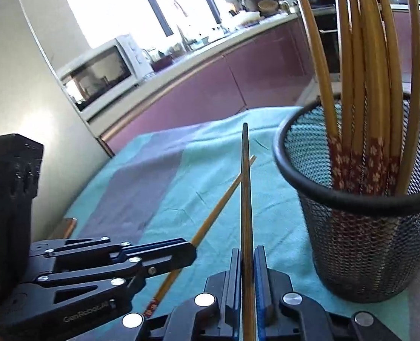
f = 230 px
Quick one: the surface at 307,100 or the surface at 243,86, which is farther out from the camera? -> the surface at 307,100
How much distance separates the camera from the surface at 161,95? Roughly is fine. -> 0.77 m
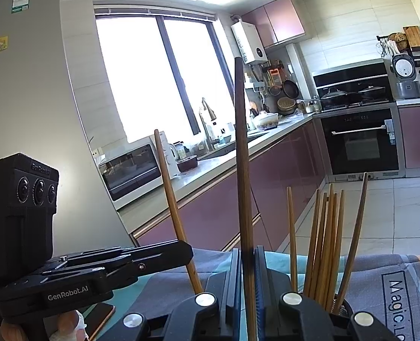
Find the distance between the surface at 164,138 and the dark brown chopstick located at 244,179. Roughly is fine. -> 1.06 m
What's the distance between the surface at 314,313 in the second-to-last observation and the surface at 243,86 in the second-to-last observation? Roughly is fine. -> 1.19 m
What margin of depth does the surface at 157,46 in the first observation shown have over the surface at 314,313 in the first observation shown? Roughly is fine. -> 1.29 m
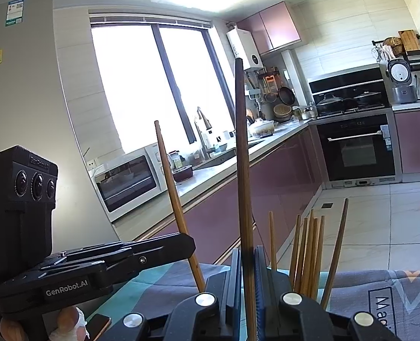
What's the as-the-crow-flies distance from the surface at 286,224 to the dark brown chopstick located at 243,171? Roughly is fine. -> 1.61 m
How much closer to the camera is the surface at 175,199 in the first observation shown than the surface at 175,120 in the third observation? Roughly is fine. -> 1.59 m
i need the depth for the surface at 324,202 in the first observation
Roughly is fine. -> 0.06 m
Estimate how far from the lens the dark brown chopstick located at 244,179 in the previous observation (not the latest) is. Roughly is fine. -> 0.11 m
